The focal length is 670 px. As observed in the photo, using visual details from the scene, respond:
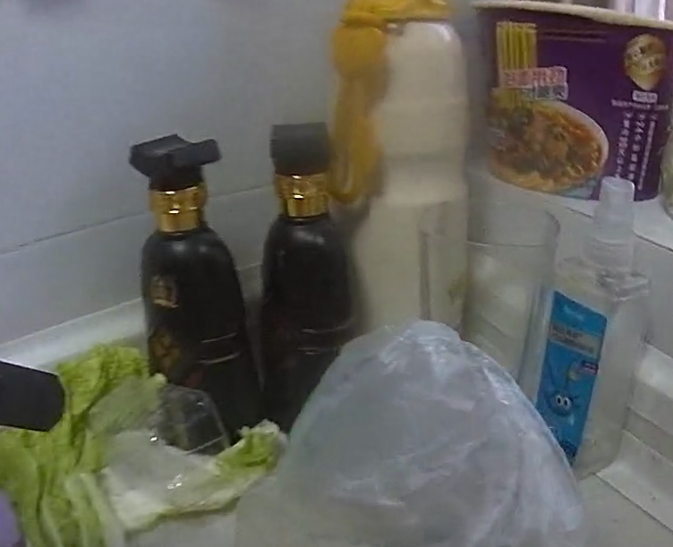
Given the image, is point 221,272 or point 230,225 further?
point 230,225

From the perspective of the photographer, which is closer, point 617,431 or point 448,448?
point 448,448

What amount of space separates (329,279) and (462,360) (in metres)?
0.126

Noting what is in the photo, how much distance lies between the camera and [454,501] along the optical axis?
0.170 meters

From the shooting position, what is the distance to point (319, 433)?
196mm

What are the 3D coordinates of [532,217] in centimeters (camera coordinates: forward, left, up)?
(31.5, -9.3, 2.9)

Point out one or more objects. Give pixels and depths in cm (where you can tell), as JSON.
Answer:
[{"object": "noodle cup", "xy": [575, 90], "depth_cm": 31.7}, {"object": "sanitizer bottle", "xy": [593, 341], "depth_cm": 26.4}, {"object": "clear plastic bag", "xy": [423, 475]}]

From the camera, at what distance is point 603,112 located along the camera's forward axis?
0.317 metres

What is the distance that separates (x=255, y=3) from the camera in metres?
0.331

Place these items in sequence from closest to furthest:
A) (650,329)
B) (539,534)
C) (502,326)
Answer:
1. (539,534)
2. (650,329)
3. (502,326)

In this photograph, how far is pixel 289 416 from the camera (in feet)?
1.049

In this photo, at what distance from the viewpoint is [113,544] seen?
0.251 meters

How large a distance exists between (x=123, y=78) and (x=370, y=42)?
12.0cm

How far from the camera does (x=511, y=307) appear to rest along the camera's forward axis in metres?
0.330

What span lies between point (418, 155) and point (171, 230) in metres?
0.115

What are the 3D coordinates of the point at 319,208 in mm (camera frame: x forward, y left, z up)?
(302, 8, 30)

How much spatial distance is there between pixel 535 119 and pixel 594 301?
0.117 metres

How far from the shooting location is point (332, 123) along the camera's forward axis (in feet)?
0.998
